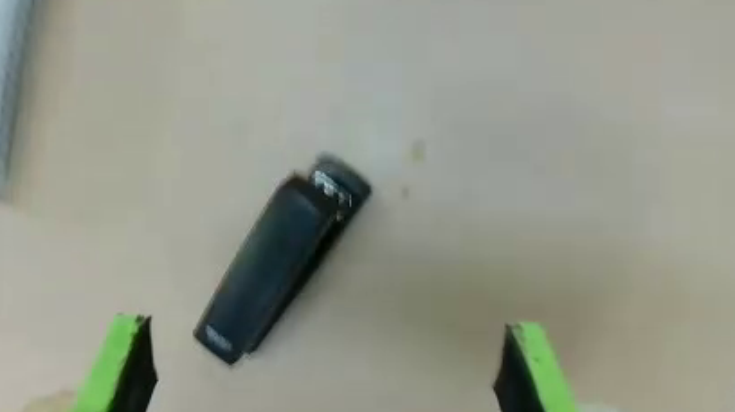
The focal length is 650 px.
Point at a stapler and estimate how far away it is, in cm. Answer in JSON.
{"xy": [281, 259], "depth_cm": 29.2}
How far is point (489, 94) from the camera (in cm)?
31.8
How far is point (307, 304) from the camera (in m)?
0.346
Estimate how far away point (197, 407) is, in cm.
36.6
